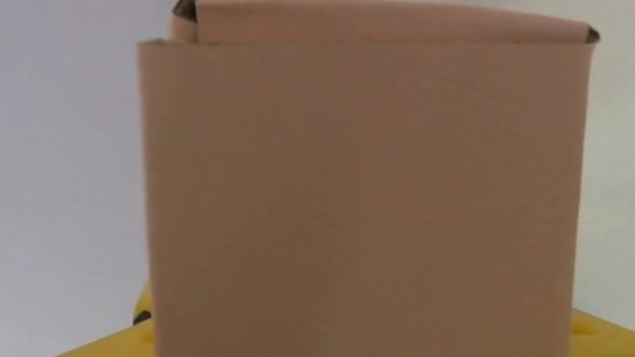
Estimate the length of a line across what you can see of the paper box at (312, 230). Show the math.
True size: about 4.1 cm
Edges: (149, 230), (575, 230)
Apparent size = 575 - 149 = 426 px
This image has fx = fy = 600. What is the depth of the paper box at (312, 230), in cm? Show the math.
Depth = focal length * true size / apparent size = 600 * 4.1 / 426 = 5.8 cm
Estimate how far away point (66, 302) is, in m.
0.685
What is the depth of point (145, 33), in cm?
73.2
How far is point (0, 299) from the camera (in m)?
0.661
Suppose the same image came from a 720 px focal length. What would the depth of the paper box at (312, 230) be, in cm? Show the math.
Depth = focal length * true size / apparent size = 720 * 4.1 / 426 = 6.9 cm
